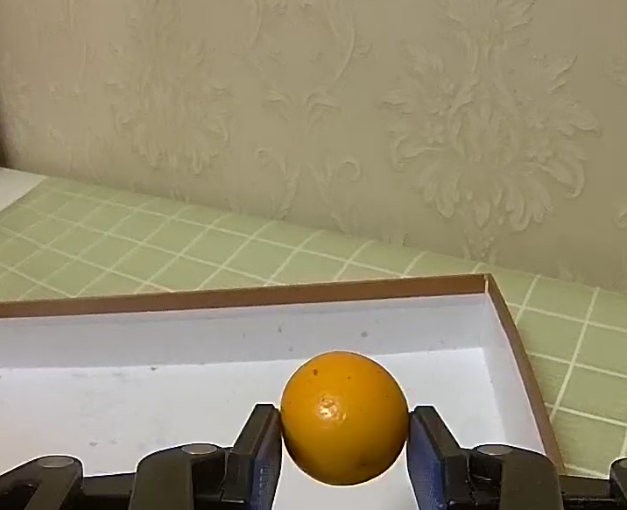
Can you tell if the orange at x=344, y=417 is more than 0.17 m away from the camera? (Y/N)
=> N
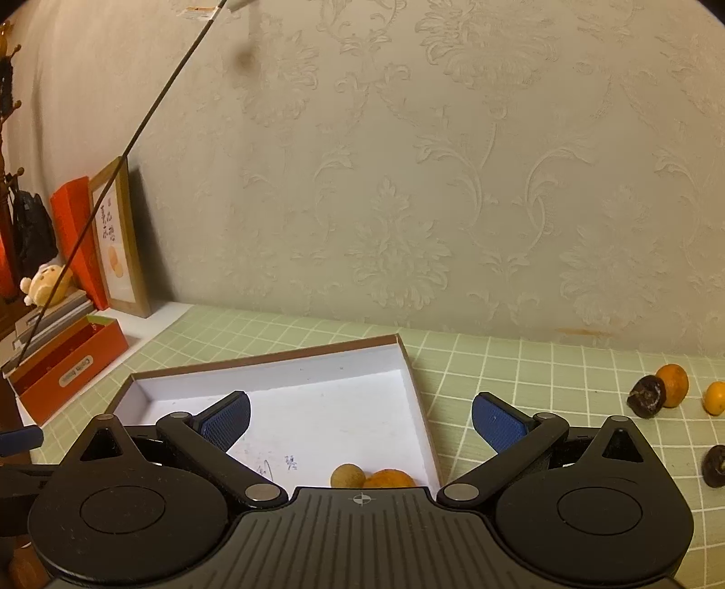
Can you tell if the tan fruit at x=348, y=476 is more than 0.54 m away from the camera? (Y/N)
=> N
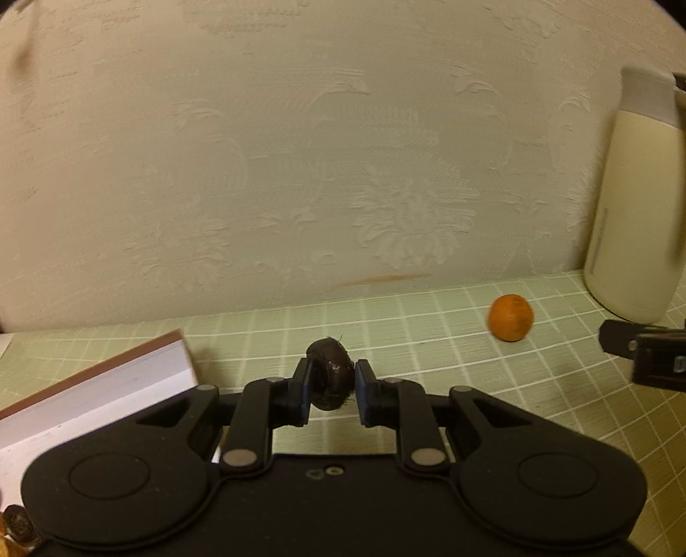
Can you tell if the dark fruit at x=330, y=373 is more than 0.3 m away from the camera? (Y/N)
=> N
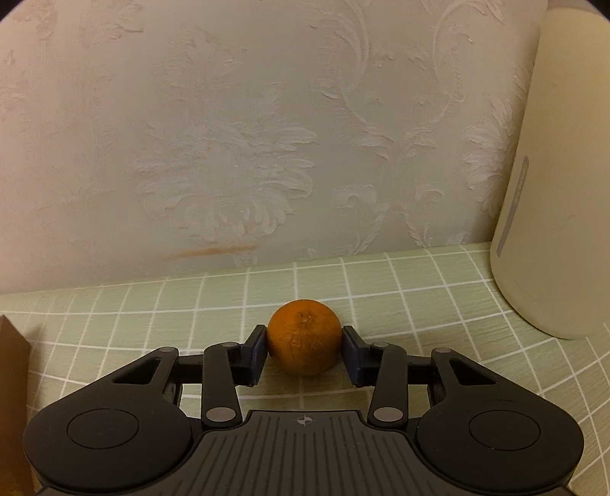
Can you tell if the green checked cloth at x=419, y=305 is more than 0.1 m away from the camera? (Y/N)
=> Y
